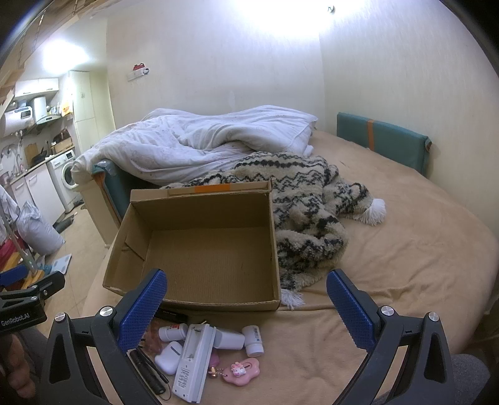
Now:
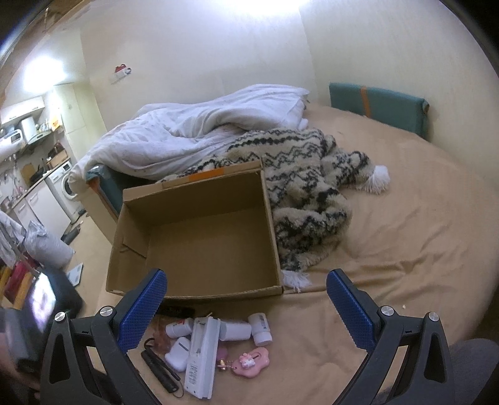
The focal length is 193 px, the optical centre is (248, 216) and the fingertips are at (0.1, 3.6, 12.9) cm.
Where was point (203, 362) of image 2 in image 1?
[196, 367]
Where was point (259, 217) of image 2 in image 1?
[262, 236]
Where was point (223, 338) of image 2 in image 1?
[217, 345]
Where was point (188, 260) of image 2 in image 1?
[187, 268]
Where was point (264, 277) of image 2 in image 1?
[261, 291]
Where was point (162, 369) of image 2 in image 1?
[151, 370]
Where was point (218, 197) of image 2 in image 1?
[224, 212]
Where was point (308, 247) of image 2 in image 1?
[304, 269]
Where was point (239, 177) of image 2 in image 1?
[247, 195]
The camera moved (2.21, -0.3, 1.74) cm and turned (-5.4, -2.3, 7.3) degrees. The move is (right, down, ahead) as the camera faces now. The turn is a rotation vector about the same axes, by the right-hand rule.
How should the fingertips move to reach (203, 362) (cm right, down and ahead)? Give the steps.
In image 1: (196, 367)
Lens distortion: too large to triangulate
Estimated depth: about 18.9 cm
Right of the camera: about -5.8 cm
Down from the camera: about 18.7 cm
From the fingertips = (right, down, depth) - fingertips = (-5.8, 18.7, 18.9) - (0.1, 3.6, 12.9) = (-5.9, 15.1, 6.0) cm
Between the fingers? no
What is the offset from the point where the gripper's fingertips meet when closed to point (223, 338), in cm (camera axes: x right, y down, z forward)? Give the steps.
In image 1: (217, 345)
Lens distortion: too large to triangulate
Estimated depth: about 21.8 cm
Right of the camera: about -3.3 cm
Down from the camera: about 16.2 cm
From the fingertips = (right, down, depth) - fingertips = (-3.3, 16.2, 21.8) - (0.1, 3.6, 12.9) = (-3.4, 12.6, 8.9) cm
Between the fingers? no
